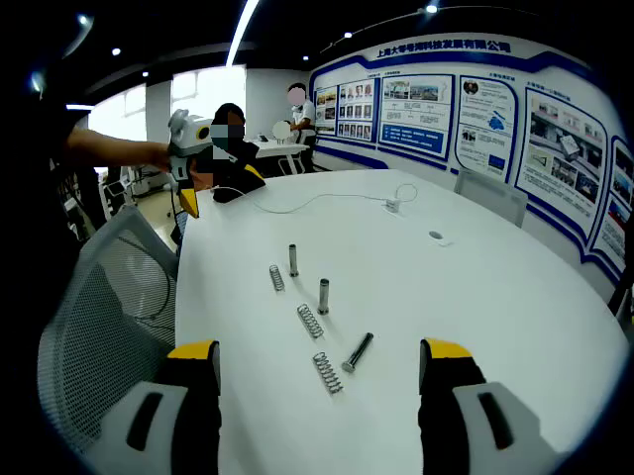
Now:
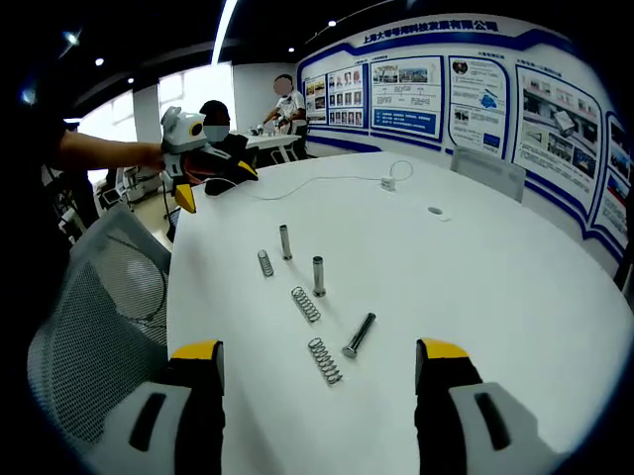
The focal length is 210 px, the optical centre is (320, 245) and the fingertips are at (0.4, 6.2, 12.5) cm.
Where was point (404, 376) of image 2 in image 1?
[400, 390]
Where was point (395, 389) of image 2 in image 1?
[390, 403]
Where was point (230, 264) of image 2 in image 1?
[238, 276]
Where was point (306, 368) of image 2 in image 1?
[309, 380]
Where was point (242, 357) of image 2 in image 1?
[246, 364]
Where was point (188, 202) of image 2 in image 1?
[192, 207]
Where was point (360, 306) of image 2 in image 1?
[360, 325]
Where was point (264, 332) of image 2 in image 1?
[270, 343]
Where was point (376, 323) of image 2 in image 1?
[373, 342]
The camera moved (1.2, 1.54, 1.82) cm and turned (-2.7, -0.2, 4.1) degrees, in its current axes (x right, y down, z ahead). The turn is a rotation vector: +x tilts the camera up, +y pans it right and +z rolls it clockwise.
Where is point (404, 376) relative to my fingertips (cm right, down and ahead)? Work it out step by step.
In image 1: (400, 390)
Lens distortion: too large to triangulate
Depth by eye ~ 16.9 cm
Right of the camera ~ 8.5 cm
Down from the camera ~ 13.3 cm
From the fingertips = (right, down, depth) - fingertips = (8.5, 13.3, 16.9) - (0.4, 6.2, 12.5) = (8.1, 7.1, 4.4) cm
Between the fingers? no
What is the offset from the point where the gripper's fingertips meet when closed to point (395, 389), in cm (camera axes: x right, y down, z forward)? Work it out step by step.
In image 1: (390, 403)
Lens distortion: too large to triangulate
Depth by eye ~ 15.8 cm
Right of the camera ~ 7.3 cm
Down from the camera ~ 14.0 cm
From the fingertips = (right, down, depth) - fingertips = (7.3, 14.0, 15.8) - (0.4, 6.2, 12.5) = (6.9, 7.8, 3.3) cm
Between the fingers? no
